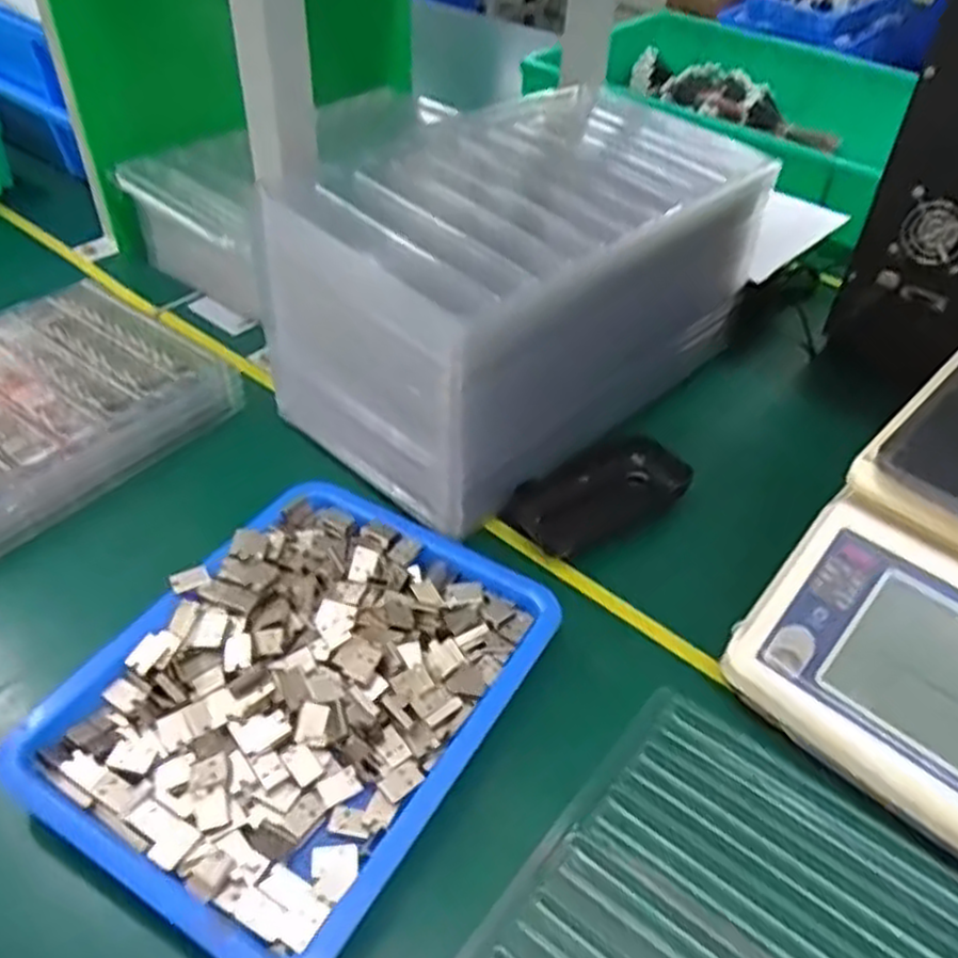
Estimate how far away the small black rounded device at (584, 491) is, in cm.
49.8
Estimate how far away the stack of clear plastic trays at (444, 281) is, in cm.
53.6
